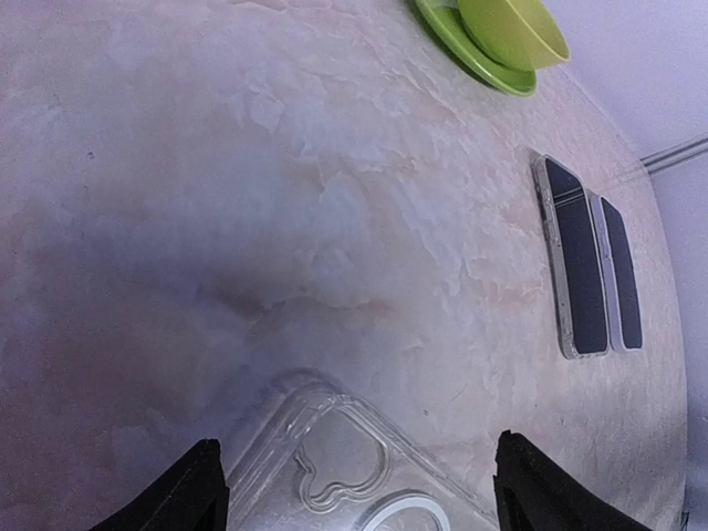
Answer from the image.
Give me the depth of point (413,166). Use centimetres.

19 centimetres

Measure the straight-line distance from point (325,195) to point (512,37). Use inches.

8 inches

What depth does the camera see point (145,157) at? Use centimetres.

12 centimetres

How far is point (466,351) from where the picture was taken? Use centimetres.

18 centimetres

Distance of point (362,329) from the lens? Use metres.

0.15 metres

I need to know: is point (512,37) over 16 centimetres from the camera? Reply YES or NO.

YES

